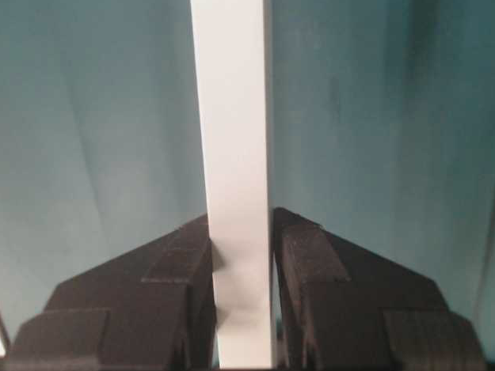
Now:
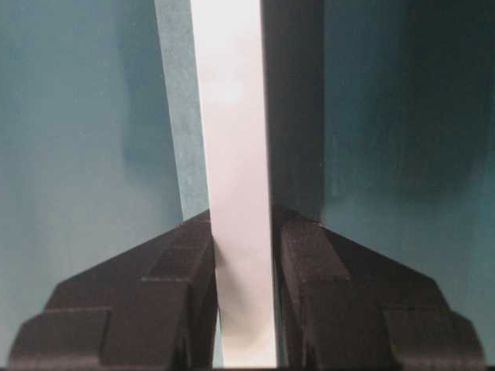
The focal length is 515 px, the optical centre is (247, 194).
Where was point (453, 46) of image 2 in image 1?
out of view
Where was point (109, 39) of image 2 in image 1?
out of view
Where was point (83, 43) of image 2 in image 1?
out of view
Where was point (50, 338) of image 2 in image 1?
on the gripper
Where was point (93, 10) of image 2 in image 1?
out of view
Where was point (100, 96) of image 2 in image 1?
hidden
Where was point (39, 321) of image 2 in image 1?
on the gripper
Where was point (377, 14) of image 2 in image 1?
out of view
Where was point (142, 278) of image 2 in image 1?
on the gripper
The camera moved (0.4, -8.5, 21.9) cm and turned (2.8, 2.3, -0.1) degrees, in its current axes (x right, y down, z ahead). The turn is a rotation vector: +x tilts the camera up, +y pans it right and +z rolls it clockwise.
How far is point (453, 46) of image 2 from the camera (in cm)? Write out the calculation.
Same point in image 1: out of view, so can't triangulate
Estimated depth ≈ 14.2 cm
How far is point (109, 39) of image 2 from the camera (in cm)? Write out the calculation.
Same point in image 1: out of view, so can't triangulate
Estimated depth ≈ 14.7 cm
